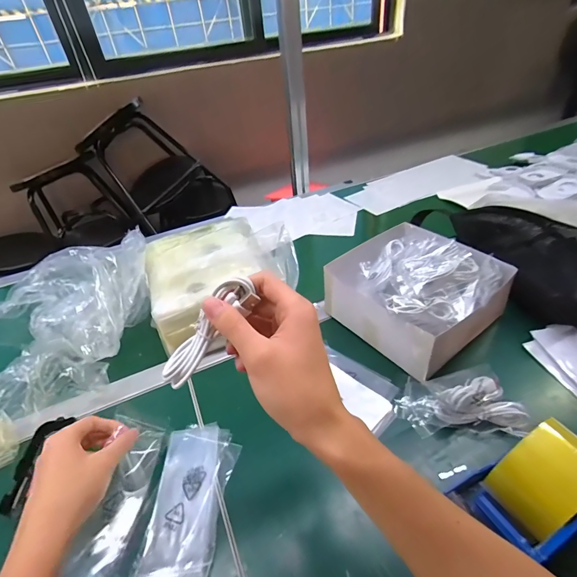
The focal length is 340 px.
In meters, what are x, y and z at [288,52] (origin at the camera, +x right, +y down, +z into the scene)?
(0.001, -0.535, 0.768)

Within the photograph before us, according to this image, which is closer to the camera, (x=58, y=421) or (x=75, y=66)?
(x=58, y=421)

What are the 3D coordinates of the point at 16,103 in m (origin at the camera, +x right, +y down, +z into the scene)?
(-1.372, -0.934, 1.705)

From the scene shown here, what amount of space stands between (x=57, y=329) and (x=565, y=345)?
71.3cm

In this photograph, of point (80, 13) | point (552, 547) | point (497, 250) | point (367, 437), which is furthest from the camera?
point (80, 13)

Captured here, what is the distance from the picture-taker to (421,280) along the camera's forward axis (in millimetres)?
453

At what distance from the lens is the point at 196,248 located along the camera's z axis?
561 millimetres

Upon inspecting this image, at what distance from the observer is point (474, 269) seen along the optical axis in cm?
48.7

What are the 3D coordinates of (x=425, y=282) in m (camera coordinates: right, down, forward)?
(0.181, -0.008, 0.446)

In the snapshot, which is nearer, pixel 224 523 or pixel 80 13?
pixel 224 523

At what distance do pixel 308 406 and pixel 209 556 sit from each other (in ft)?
0.788

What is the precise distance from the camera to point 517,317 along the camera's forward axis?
534mm

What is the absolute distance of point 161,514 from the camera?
0.370 m

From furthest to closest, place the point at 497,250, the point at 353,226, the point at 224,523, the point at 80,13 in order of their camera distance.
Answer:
the point at 80,13 → the point at 353,226 → the point at 497,250 → the point at 224,523

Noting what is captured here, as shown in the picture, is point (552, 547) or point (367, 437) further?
point (552, 547)

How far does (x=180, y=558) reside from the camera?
13.39 inches

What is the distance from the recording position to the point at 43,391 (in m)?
0.456

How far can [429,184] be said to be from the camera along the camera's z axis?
106.5cm

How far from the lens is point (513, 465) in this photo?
0.308 m

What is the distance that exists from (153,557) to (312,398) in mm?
276

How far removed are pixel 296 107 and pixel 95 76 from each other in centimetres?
97.4

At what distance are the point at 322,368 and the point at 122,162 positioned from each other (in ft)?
4.778

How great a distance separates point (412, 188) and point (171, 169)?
103.7 centimetres
